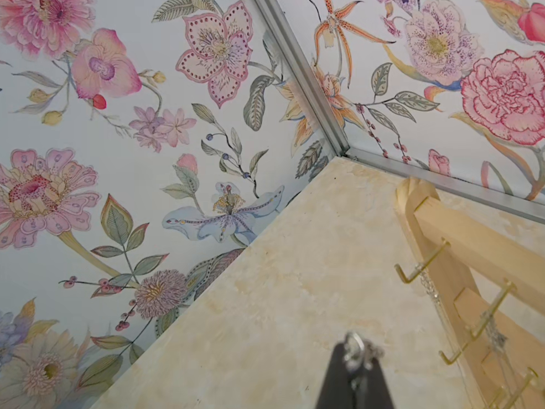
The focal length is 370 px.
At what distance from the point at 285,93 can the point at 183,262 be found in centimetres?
36.7

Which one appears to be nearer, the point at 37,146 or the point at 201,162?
the point at 37,146

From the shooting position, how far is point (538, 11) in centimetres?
30.0

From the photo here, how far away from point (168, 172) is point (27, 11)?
286 mm

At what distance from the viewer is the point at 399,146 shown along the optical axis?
661 mm

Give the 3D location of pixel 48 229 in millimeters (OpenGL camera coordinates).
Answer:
(-328, -28, -660)

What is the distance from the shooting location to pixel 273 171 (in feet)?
2.645

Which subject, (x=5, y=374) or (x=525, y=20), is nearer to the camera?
(x=525, y=20)

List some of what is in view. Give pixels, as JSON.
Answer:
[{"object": "necklace", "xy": [357, 351]}]

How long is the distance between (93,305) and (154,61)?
0.395m

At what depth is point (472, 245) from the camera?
0.568ft

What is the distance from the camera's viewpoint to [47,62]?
23.22 inches

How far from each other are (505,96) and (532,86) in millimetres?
39

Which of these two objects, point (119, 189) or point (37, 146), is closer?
point (37, 146)

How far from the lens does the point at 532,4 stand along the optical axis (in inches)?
11.81

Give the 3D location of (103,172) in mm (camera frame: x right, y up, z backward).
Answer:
(-261, 54, -668)

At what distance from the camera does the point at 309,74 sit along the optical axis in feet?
2.443

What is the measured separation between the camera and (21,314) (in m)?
0.681
